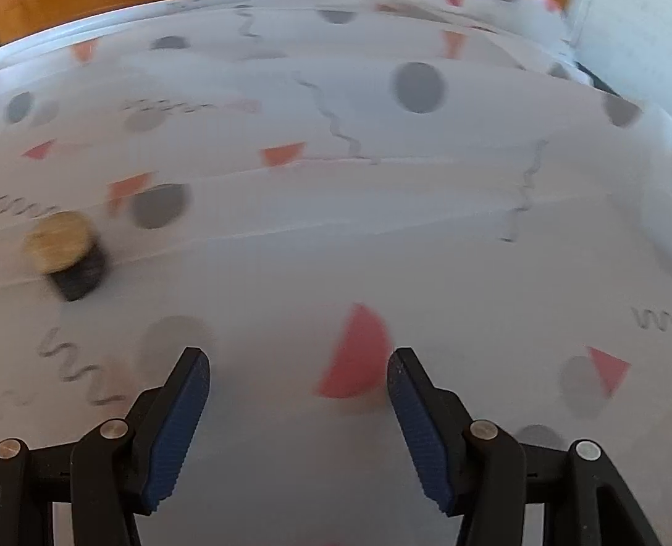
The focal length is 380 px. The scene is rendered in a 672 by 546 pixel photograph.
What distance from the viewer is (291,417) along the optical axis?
11.9cm

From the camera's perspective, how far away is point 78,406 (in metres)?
0.109

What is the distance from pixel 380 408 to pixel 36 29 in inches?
19.38

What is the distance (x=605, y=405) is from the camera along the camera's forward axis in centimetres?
12.6

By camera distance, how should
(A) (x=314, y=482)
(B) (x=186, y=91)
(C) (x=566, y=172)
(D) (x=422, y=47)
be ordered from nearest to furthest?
(A) (x=314, y=482) → (C) (x=566, y=172) → (B) (x=186, y=91) → (D) (x=422, y=47)

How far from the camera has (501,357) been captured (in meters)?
0.138

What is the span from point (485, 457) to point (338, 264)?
0.335 feet

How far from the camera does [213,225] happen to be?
0.531 feet

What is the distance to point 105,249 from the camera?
0.490 feet

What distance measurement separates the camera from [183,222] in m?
0.162

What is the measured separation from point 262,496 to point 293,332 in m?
0.060

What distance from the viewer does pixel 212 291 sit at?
5.64 inches

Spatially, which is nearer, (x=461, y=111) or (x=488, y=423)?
(x=488, y=423)

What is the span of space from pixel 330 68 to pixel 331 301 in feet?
0.473

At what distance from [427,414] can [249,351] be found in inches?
2.80

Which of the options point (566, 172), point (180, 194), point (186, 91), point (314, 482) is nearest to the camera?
point (314, 482)

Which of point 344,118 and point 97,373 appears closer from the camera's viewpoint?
point 97,373

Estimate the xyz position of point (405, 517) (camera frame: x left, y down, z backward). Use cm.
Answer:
(-2.4, 7.8, -10.1)

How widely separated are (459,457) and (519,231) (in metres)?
0.137

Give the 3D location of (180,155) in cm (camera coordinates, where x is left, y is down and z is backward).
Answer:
(8.5, -6.5, -19.0)

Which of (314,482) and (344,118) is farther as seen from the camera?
(344,118)

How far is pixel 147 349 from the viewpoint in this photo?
12.7cm

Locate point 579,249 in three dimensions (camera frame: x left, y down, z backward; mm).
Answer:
(-131, -11, -173)
